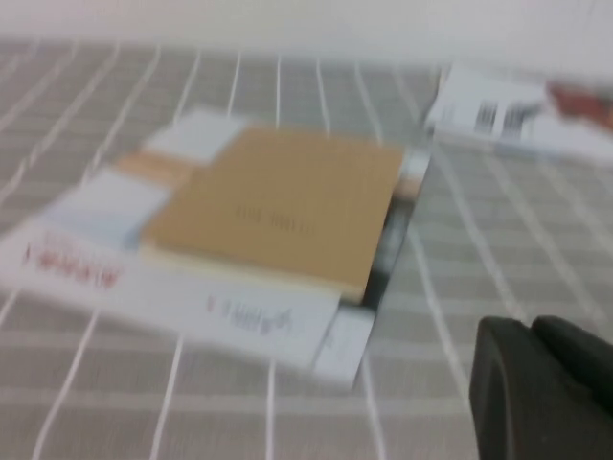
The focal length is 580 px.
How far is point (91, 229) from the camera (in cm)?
37.5
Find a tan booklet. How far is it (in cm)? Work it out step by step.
Pixel: (279, 205)
Opposite edges: (193, 175), (384, 224)
Span in pixels = √((384 − 193)² + (224 − 175)²) = 197 px
True span ≈ 14.4 cm
Distance = focal length × true span / span in pixels = 580 × 14.4 / 197 = 42.4 cm
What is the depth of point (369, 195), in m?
0.415
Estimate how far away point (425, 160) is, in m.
0.503
